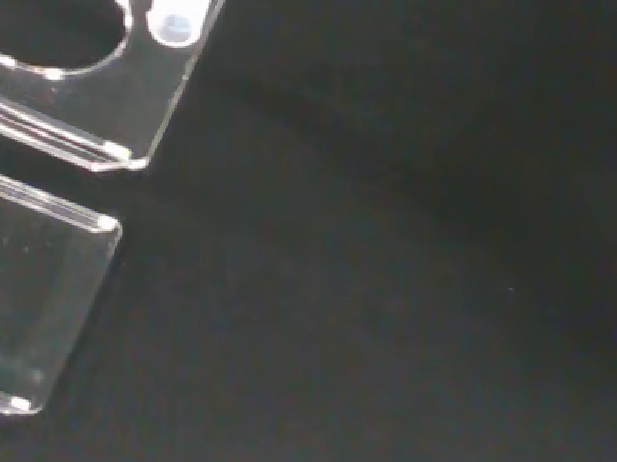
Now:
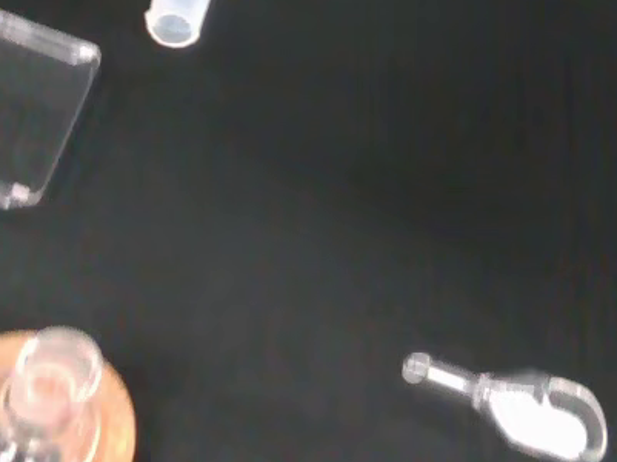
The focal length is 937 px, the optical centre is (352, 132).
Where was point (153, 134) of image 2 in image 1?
[174, 314]
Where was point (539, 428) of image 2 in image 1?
out of view
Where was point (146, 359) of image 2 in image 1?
out of view
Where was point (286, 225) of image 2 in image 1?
[315, 422]
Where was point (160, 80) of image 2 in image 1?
[186, 247]
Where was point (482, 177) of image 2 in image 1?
[535, 352]
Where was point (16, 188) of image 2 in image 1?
[17, 393]
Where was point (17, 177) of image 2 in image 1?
[21, 377]
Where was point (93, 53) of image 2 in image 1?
[114, 218]
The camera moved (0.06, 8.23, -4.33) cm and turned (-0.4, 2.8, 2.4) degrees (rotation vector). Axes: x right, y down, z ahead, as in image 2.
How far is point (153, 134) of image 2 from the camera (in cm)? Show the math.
Same point in image 1: (174, 314)
Lens distortion: small
Without the rotation = (174, 314) rotated by (0.4, -2.8, -2.4) degrees = (134, 317)
Shift in y = 317 - 134 = 183 px
Pixels from centre = 317 - 132 = 185 px
Depth = (focal length * move down - pixels from centre * move ahead) / shift = (937 * 8.23 - 185 * (-4.33)) / 183 = (7711.51 - (-801.05)) / 183 = 8512.56 / 183 = 46.5 cm
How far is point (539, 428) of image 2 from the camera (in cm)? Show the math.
Same point in image 1: out of view, so can't triangulate
Depth by eye ≈ 45.3 cm
